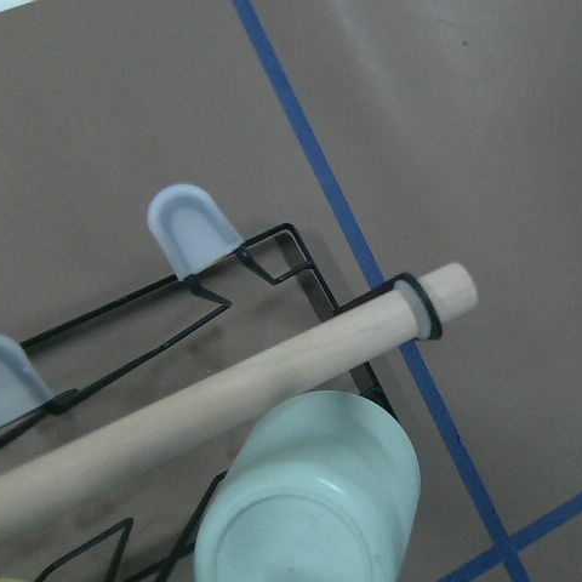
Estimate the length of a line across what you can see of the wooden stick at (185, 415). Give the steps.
True span ≈ 1.3 cm
Endpoints: (175, 393), (199, 443)
Span in pixels = √((199 - 175)² + (443 - 393)²) = 55 px
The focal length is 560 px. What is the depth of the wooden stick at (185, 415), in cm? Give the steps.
Distance = focal length · true span / span in pixels = 560 · 1.3 / 55 = 13.2 cm
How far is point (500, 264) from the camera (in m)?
0.34
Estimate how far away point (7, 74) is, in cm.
31.2
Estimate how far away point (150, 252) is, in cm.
31.2
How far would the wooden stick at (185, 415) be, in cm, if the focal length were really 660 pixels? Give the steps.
Distance = focal length · true span / span in pixels = 660 · 1.3 / 55 = 15.6 cm
